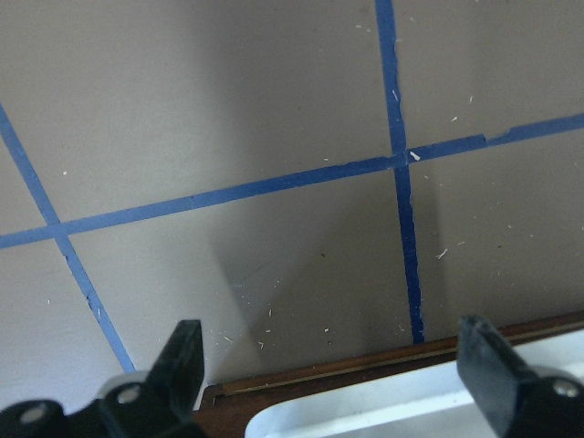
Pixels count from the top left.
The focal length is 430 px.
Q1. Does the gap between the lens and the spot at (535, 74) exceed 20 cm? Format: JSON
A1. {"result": true}

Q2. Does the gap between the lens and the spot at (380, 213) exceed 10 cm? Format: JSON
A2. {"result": true}

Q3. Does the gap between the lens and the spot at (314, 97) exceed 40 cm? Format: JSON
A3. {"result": false}

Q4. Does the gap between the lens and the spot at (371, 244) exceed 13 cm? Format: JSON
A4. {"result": true}

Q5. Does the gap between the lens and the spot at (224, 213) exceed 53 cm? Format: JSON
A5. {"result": false}

